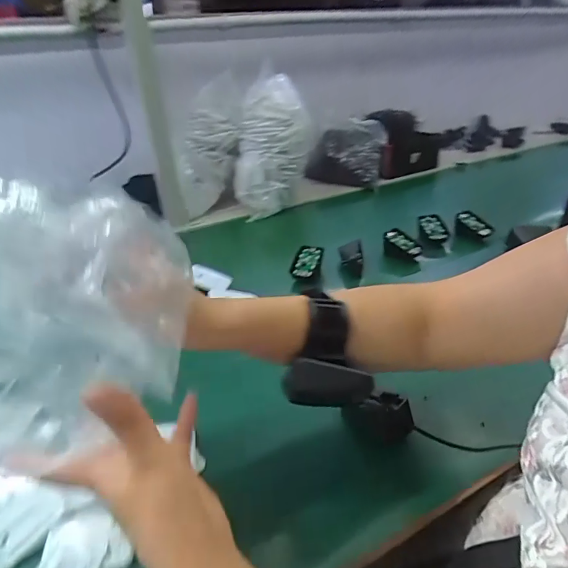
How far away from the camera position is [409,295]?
0.35 m

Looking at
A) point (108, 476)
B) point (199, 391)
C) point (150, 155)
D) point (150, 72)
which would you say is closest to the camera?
point (108, 476)

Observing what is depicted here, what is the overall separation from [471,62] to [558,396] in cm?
113.7

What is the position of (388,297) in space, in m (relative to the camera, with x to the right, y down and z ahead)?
(0.089, 0.012, 0.353)

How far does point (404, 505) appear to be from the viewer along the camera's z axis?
0.36 meters

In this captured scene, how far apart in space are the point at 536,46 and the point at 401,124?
580 millimetres

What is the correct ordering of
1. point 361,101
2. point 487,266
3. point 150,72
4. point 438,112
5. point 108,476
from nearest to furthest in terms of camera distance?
point 108,476 → point 487,266 → point 150,72 → point 361,101 → point 438,112

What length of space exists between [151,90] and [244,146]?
208 mm

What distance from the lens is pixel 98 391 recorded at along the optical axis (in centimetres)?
21.2

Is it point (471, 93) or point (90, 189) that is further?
point (471, 93)

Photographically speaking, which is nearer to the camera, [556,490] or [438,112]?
[556,490]

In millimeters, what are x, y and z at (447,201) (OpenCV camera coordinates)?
(421, -213, 1068)

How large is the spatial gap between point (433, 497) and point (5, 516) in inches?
14.06

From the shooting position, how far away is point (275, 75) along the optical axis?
0.89 meters

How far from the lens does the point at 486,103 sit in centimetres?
124.3

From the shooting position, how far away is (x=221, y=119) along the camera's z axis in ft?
2.96

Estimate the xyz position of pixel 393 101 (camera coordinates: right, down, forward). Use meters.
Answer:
(0.283, -0.472, 1.071)

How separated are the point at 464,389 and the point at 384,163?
2.276 ft

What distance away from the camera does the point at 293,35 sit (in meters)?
0.94

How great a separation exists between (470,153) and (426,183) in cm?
20.6

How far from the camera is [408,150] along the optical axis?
1042 millimetres

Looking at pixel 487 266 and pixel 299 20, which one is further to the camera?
pixel 299 20

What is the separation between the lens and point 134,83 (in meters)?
0.77
